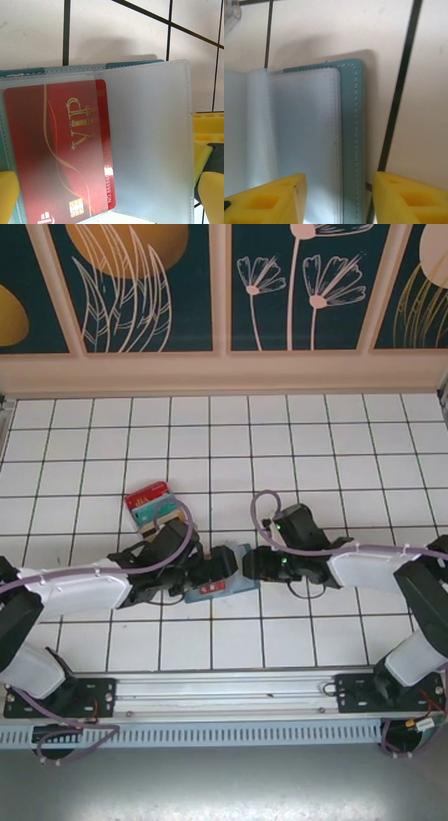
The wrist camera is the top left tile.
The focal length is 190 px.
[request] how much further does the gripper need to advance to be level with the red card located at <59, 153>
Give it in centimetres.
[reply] 0.7
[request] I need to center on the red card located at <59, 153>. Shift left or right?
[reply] left
